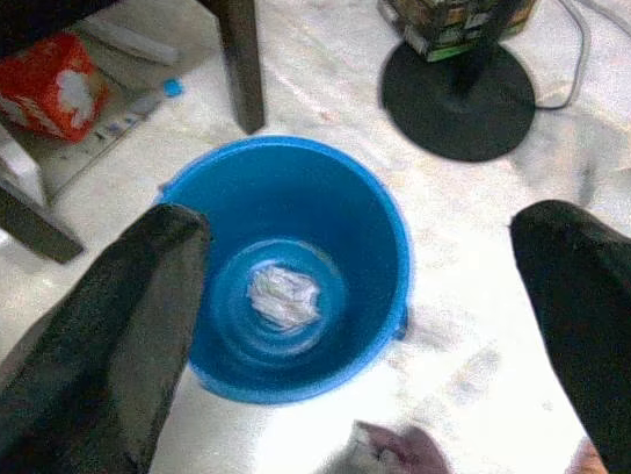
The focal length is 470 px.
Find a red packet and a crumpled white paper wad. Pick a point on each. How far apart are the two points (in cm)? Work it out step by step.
Red packet: pixel (40, 84), depth ~ 65.4 cm
Crumpled white paper wad: pixel (284, 296), depth ~ 68.1 cm
Offset in the image plane ~ 45.0 cm
Depth offset = 68.1 - 65.4 = 2.7 cm
Total distance = sqrt(offset in the image plane**2 + depth offset**2) = sqrt(45.0**2 + 2.7**2) = 45.1 cm
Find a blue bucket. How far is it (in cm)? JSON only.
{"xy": [289, 265], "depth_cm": 72.1}
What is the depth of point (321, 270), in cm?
71.6
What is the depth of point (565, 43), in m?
0.94
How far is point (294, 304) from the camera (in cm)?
67.9
